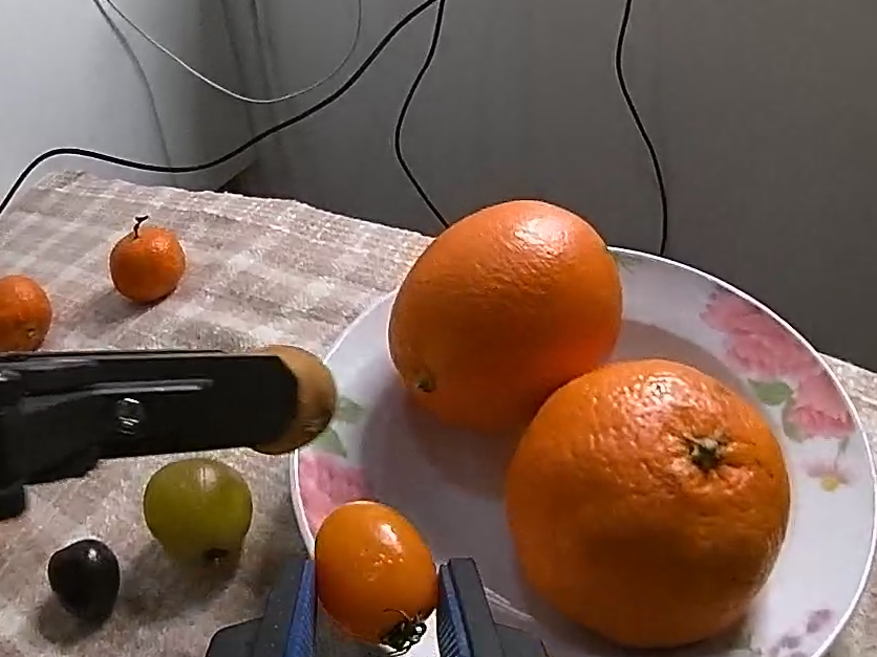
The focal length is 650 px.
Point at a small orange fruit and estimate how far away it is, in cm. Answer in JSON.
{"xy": [146, 263], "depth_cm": 28.8}
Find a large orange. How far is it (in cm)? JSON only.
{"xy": [508, 306], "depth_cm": 16.5}
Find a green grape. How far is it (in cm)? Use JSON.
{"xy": [198, 504], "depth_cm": 18.4}
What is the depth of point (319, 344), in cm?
26.4
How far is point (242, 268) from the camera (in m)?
0.31
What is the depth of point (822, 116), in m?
0.35
